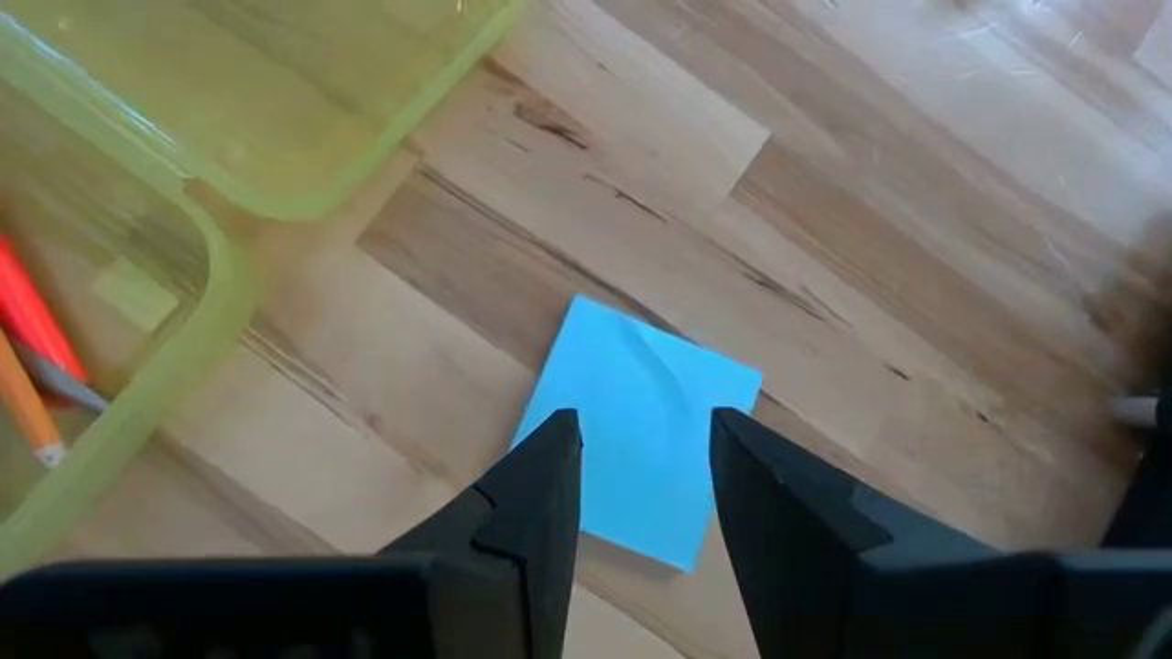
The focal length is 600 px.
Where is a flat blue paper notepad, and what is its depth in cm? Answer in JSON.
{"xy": [641, 431], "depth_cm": 21.5}
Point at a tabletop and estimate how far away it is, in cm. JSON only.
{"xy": [879, 240], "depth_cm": 23.6}
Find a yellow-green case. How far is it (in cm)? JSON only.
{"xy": [110, 259], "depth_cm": 20.3}
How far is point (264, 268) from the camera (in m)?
0.209
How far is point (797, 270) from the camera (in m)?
0.231
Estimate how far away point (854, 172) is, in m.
0.238
